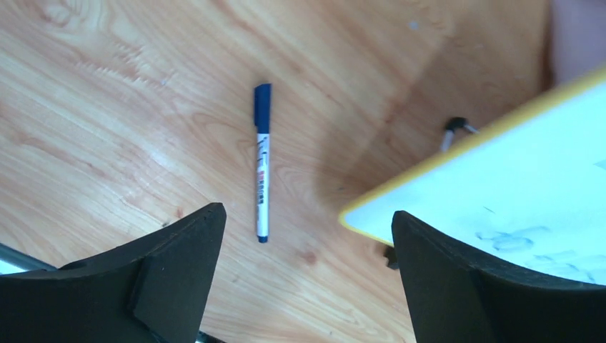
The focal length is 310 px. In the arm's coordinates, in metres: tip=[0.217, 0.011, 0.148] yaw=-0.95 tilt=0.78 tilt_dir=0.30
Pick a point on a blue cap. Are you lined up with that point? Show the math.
Blue cap: at (264, 88)
Going straight down, the gripper lands at: (265, 174)
Error right in the image: about -0.001 m
Error up in the image: about 0.073 m
Image right, in the arm's axes = (cos(yaw), sin(yaw)) = (cos(-0.95), sin(-0.95)) = (0.582, -0.813)
Image up, in the arm's axes = (-sin(yaw), cos(yaw)) = (0.813, 0.582)
Move = error right * image right + error up * image up = -0.001 * (0.582, -0.813) + 0.073 * (0.813, 0.582) = (0.059, 0.043) m
Goal = tip + move = (0.217, 0.011) + (0.059, 0.043) = (0.276, 0.054) m
Length of the move = sqrt(0.059^2 + 0.043^2) = 0.073 m
Lined up (within 0.02 m)? 0.073 >= 0.02, so no
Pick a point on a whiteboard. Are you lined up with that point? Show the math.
Whiteboard: at (512, 196)
Going straight down, the gripper lands at: (265, 174)
Error right in the image: about 0.143 m
Error up in the image: about -0.001 m
Image right, in the arm's axes = (cos(yaw), sin(yaw)) = (cos(-0.95), sin(-0.95)) = (0.582, -0.813)
Image up, in the arm's axes = (-sin(yaw), cos(yaw)) = (0.813, 0.582)
Move = error right * image right + error up * image up = 0.143 * (0.582, -0.813) + (-0.001) * (0.813, 0.582) = (0.082, -0.117) m
Goal = tip + move = (0.217, 0.011) + (0.082, -0.117) = (0.299, -0.106) m
Length of the move = sqrt(0.082^2 + (-0.117)^2) = 0.143 m
Lined up (within 0.02 m)? 0.143 >= 0.02, so no
